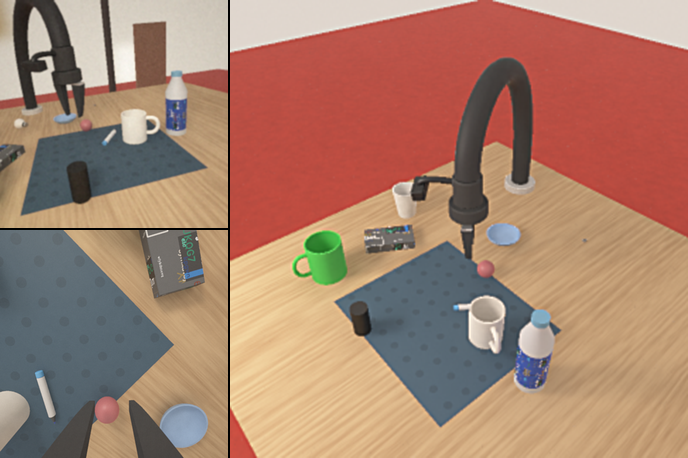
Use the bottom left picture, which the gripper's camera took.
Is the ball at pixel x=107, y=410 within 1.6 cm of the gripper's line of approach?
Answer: No.
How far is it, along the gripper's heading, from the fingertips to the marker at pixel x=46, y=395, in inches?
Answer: 2.1
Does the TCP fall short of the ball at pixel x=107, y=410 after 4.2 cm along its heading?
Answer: No.
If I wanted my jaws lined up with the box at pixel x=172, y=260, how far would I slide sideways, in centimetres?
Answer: right: 8.4
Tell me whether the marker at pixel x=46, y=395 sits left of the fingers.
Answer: Yes.
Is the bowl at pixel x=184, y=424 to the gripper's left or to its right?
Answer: right
